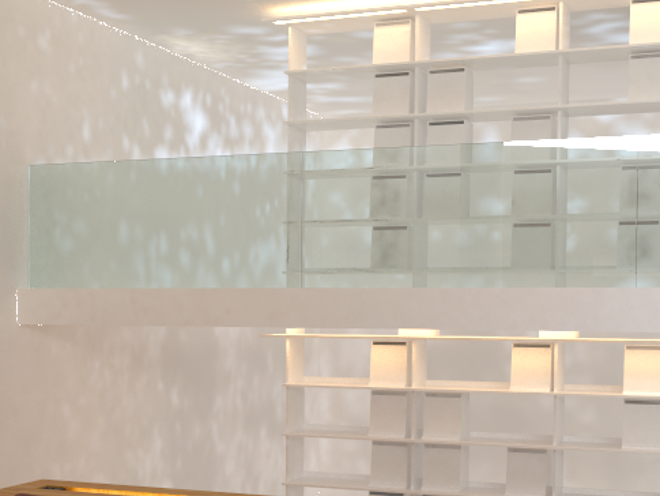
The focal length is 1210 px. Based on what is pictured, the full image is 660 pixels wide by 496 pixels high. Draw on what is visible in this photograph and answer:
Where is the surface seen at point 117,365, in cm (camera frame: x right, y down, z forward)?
(-151, 83, 848)

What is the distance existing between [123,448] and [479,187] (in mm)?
3508

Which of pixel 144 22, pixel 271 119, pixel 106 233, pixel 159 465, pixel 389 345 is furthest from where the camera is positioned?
pixel 271 119

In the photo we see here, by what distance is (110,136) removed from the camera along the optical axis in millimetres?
8475

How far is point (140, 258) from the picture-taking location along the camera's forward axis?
7192 mm

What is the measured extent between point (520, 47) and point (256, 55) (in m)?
2.55

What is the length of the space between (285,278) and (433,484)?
1821mm

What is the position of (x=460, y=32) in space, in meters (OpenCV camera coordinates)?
(0.92, -1.51, 8.75)

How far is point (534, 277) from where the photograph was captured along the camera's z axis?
6390 mm

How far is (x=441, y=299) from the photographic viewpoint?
6440mm

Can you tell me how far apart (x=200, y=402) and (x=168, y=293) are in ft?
9.54

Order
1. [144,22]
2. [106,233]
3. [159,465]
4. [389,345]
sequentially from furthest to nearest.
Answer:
1. [159,465]
2. [144,22]
3. [389,345]
4. [106,233]

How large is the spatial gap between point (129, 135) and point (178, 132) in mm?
786

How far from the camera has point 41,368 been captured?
24.9 feet

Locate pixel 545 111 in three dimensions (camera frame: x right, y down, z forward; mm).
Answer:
(1309, -828, 7570)

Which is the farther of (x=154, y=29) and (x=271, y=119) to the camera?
(x=271, y=119)

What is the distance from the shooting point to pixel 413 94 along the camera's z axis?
7969 millimetres

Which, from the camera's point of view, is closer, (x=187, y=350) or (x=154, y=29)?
(x=154, y=29)

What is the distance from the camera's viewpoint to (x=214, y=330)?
10.0 meters

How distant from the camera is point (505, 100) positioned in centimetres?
1157

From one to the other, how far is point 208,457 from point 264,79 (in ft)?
10.7

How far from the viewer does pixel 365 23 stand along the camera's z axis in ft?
26.7

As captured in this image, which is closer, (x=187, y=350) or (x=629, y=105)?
(x=629, y=105)
